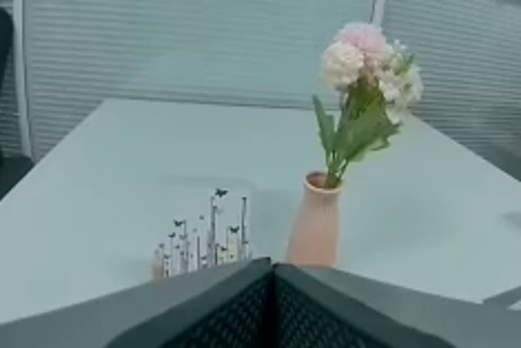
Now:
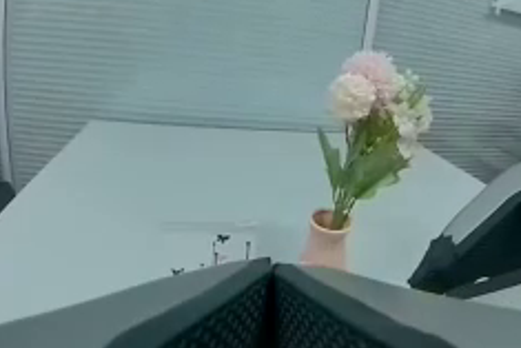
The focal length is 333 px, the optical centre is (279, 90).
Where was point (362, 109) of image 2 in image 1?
[350, 75]
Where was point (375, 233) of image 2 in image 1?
[366, 197]
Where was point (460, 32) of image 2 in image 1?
[470, 13]
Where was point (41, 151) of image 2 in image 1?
[60, 128]
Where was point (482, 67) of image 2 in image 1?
[493, 49]
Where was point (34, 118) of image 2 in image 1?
[54, 96]
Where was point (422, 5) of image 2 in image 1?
out of view
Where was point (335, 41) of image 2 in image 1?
[345, 20]
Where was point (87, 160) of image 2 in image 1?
[104, 133]
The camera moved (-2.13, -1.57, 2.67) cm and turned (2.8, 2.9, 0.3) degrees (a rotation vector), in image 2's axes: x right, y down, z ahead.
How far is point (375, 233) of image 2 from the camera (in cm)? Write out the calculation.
Match in image 1: (366, 197)
Lens distortion: too large to triangulate
Depth by eye ≈ 51.5 cm
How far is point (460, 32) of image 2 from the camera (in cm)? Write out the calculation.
Match in image 1: (470, 13)
Lens distortion: too large to triangulate
Depth by eye ≈ 112.9 cm
